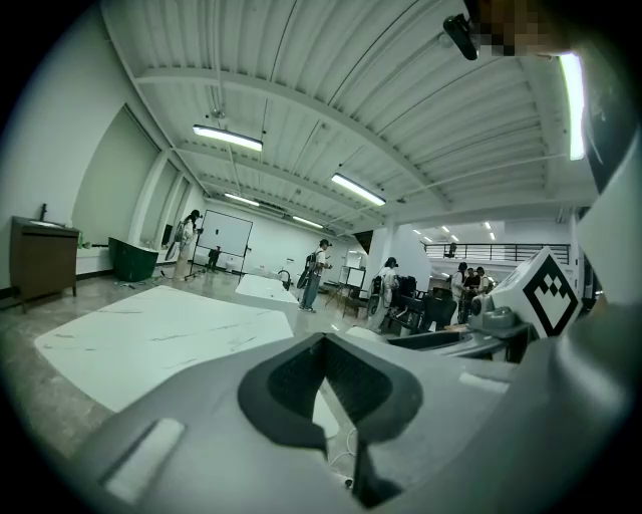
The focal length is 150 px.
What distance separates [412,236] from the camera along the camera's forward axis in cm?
439.2

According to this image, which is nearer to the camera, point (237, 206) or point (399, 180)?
point (399, 180)

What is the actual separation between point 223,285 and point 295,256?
233.8 centimetres

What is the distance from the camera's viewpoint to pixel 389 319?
3.223 metres

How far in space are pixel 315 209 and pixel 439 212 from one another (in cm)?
349.9

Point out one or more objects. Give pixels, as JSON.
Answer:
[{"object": "table", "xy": [150, 336]}]

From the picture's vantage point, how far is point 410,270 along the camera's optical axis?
437.4cm

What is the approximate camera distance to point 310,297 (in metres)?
3.338

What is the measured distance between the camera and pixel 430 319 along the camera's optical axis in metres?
1.918

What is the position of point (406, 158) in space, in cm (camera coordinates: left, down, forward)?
(-125.6, -148.7, 184.9)

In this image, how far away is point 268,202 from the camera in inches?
179.44

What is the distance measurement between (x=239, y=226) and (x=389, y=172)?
3.409 metres

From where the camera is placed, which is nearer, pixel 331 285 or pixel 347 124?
pixel 347 124

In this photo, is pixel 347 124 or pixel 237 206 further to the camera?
pixel 237 206

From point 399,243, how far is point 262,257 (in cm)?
425.8

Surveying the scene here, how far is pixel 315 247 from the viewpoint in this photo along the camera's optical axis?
16.250 feet

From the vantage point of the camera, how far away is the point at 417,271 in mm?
4535

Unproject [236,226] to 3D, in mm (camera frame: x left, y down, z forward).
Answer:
(2066, -745, 3294)
